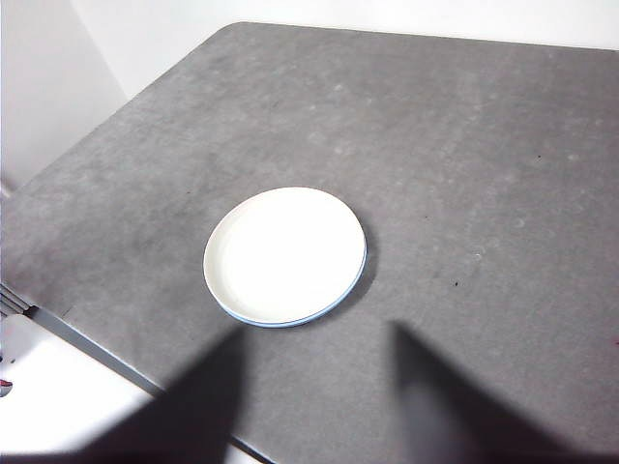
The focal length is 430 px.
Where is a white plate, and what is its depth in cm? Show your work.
Position in the image: (284, 255)
Edge pixels: (204, 257), (365, 257)
Size in pixels = 365 − 204 = 161 px
Physical size ≈ 20.9 cm
Distance = focal length × physical size / size in pixels = 430 × 20.9 / 161 = 55.8 cm
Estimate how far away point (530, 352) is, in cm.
43.1
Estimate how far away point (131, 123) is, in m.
0.86
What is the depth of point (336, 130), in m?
0.72
